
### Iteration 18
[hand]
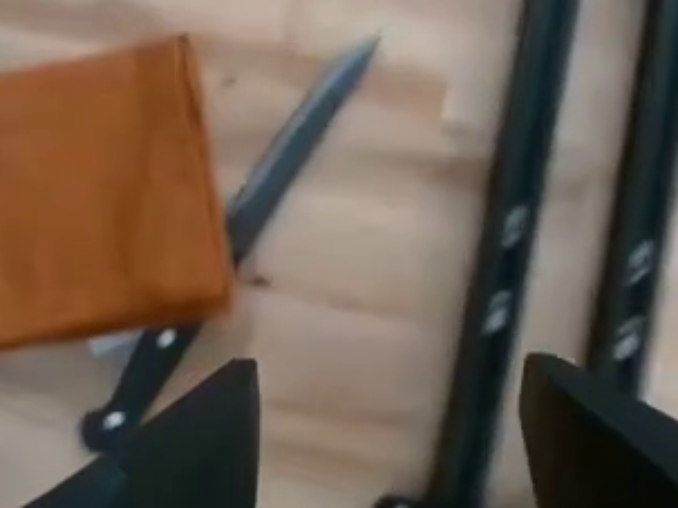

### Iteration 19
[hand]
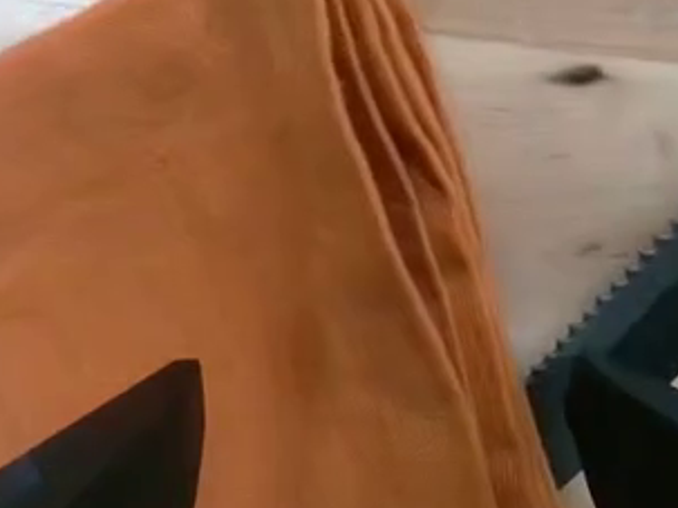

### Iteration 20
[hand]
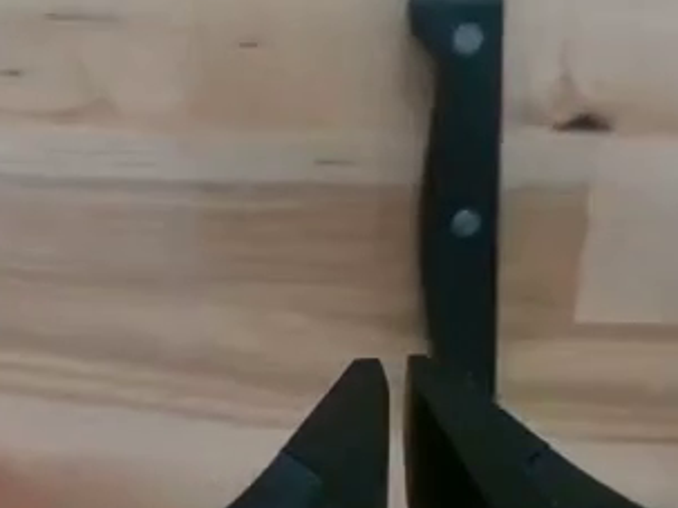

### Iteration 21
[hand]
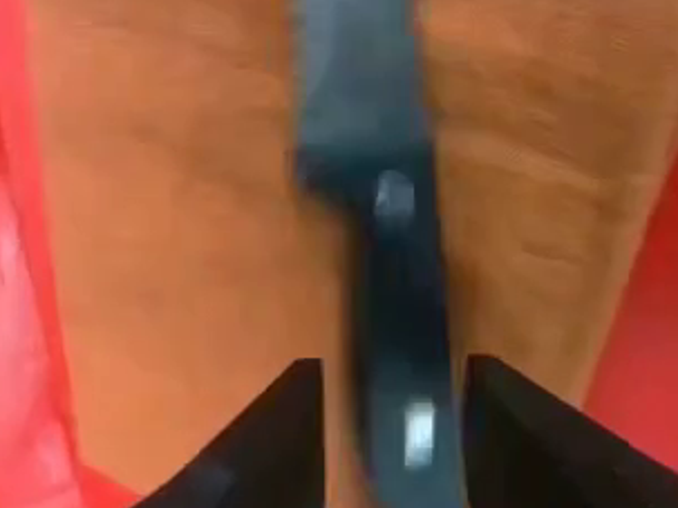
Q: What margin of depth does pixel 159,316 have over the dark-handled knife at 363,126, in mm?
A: about 47 millimetres
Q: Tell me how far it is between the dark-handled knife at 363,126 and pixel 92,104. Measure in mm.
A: about 62 millimetres
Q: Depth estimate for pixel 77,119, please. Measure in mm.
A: about 146 millimetres
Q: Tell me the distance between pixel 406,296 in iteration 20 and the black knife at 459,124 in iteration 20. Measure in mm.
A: about 43 millimetres
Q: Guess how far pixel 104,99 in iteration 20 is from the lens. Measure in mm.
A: about 171 millimetres
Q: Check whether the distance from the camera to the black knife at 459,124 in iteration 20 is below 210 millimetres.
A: yep
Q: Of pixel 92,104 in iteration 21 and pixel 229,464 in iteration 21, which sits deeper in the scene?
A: pixel 92,104 in iteration 21
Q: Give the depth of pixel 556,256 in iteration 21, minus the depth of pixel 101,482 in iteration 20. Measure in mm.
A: -86 millimetres
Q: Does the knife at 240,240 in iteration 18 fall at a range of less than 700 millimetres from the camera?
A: yep
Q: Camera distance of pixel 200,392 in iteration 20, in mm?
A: about 187 millimetres
